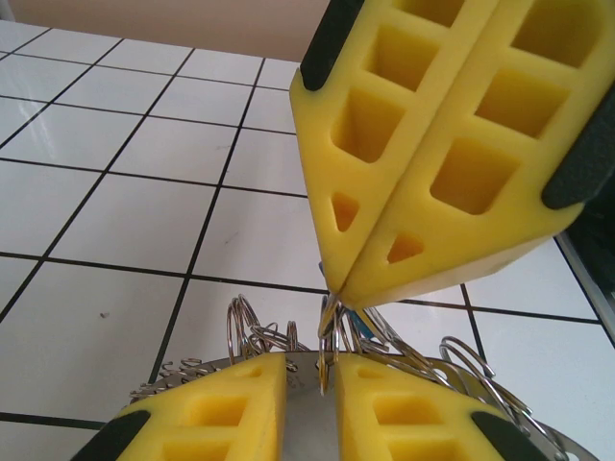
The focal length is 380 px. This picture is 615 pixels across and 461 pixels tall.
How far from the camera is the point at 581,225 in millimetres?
339

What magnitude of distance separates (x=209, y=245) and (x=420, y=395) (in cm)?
23.5

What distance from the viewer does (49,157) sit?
1.098 feet

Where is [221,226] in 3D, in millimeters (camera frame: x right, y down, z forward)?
(-66, -5, 300)

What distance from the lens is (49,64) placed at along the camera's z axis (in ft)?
1.492

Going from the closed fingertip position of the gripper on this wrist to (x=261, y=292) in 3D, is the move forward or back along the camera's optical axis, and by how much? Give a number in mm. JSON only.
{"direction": "forward", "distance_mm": 168}

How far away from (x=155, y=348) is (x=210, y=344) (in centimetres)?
3.2

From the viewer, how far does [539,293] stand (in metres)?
0.288

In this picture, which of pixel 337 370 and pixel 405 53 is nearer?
pixel 405 53

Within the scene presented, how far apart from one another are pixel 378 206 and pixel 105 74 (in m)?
0.502

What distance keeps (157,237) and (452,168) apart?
0.853 feet

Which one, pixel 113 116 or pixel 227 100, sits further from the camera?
pixel 227 100

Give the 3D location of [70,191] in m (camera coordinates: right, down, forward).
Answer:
(-0.193, -0.034, 0.309)

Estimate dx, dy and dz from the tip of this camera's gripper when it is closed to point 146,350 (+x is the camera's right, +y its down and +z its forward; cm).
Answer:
(-9.5, 3.5, 13.0)

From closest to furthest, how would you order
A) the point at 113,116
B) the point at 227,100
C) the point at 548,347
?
the point at 548,347, the point at 113,116, the point at 227,100

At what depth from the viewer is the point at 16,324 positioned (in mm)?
225

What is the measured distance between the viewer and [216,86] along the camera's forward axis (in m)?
0.462

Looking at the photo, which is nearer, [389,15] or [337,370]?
[389,15]

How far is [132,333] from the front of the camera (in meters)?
0.230

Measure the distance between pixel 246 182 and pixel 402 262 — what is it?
0.955 feet

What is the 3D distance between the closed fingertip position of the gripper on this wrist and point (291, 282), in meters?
0.177

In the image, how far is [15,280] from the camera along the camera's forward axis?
0.807ft

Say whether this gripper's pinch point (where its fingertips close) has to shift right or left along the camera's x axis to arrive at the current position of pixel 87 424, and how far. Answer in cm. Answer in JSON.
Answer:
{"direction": "left", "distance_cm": 11.3}

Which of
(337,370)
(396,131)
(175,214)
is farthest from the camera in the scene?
(175,214)

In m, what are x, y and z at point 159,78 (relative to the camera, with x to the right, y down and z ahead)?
(-0.178, -0.189, 0.462)

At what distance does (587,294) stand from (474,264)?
0.304 m

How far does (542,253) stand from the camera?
1.049 ft
